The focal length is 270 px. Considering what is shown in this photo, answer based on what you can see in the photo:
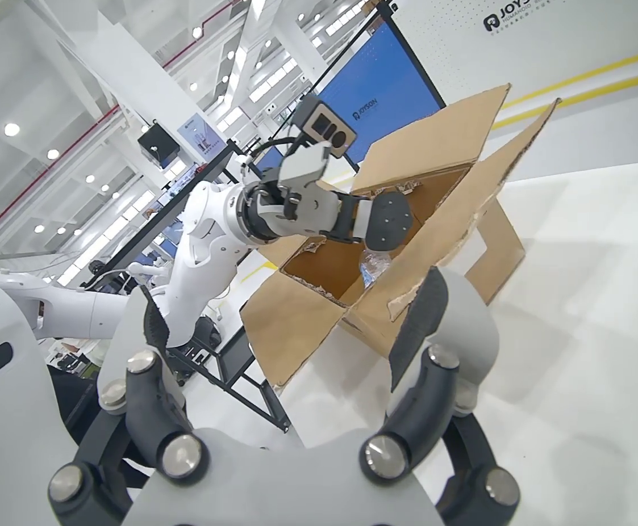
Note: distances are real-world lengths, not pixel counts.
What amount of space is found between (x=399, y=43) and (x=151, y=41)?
457.3 cm

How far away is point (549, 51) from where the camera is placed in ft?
5.20

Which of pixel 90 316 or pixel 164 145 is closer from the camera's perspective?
pixel 90 316

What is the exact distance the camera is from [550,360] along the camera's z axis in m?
0.29

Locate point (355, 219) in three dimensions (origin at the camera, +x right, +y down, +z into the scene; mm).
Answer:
(36, -39, 276)

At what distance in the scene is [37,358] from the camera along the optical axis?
31.9 centimetres

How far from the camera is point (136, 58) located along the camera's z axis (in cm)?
361.8

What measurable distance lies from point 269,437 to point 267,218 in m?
1.38

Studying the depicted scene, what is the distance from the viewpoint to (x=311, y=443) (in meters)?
0.42

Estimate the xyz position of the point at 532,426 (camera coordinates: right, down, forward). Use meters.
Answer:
(0.201, 0.155, 0.262)

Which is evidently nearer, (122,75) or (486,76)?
(486,76)

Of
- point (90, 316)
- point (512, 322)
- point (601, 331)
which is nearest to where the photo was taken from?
point (601, 331)

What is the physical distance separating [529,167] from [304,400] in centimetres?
170.2

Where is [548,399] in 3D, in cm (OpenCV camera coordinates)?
(22.1, 13.2, 26.7)

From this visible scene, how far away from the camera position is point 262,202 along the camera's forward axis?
257 mm

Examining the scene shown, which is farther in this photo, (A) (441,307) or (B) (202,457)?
(A) (441,307)

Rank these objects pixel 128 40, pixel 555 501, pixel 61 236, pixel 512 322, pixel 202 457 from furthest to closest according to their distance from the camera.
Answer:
pixel 61 236 → pixel 128 40 → pixel 512 322 → pixel 555 501 → pixel 202 457

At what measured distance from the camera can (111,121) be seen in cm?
461.3

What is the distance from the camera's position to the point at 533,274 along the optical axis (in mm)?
367

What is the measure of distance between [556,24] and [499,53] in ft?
1.13

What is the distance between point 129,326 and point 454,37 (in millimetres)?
2526

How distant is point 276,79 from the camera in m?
5.52

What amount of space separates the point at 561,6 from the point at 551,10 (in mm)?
48
